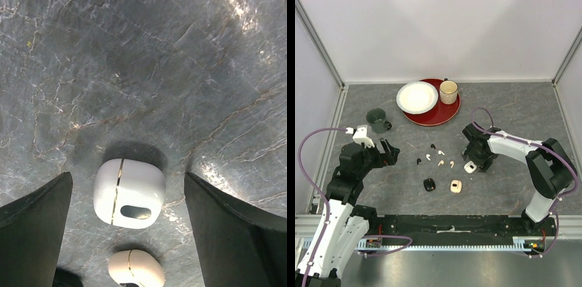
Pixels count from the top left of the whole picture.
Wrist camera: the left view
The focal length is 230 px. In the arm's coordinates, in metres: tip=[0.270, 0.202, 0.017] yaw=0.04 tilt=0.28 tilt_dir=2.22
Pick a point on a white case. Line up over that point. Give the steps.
White case: at (129, 194)
Spot straight below the gripper: (128, 176)
Error right in the image ≈ 0.003 m
Error up in the image ≈ 0.002 m
Image right, in the arm's axes = (cos(yaw), sin(yaw)) = (cos(0.04), sin(0.04)) = (0.999, 0.040)
Image up, in the arm's axes = (-sin(yaw), cos(yaw)) = (-0.040, 0.999)
Move = error right · image right + error up · image up = 0.003 · (0.999, 0.040) + 0.002 · (-0.040, 0.999) = (0.003, 0.002) m
Goal = tip + move = (0.270, 0.202) + (0.003, 0.002) = (0.273, 0.204) m
Distance to move = √(0.003² + 0.002²) = 0.004 m
Lined up before the move (within 0.02 m)? 0.004 < 0.02, so yes
